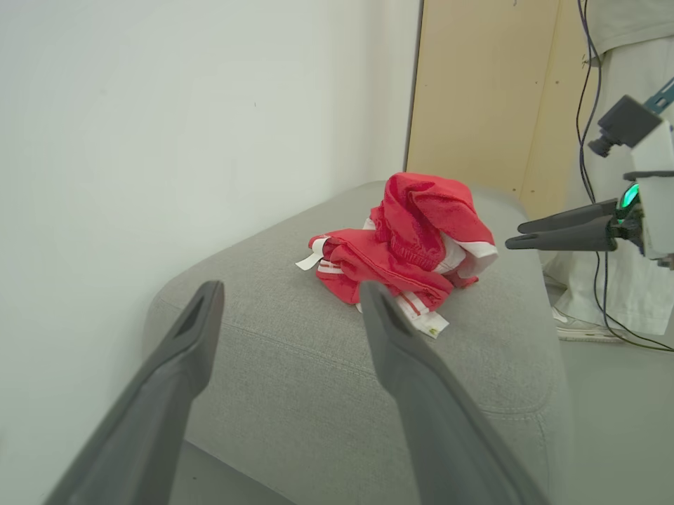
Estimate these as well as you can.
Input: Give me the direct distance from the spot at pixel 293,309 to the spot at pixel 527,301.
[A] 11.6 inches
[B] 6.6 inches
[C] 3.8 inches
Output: A
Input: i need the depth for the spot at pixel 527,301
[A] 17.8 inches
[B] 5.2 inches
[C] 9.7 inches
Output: A
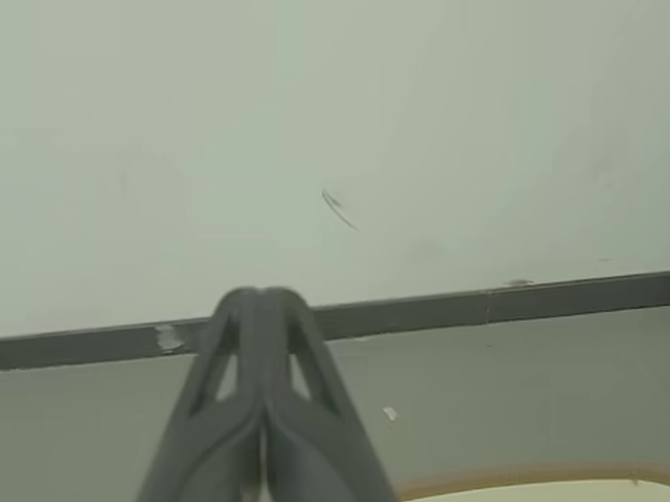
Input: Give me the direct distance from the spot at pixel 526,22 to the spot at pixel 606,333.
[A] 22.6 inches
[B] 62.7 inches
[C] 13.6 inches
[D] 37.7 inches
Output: C
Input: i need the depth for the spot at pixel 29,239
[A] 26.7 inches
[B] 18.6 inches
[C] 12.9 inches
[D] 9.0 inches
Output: A
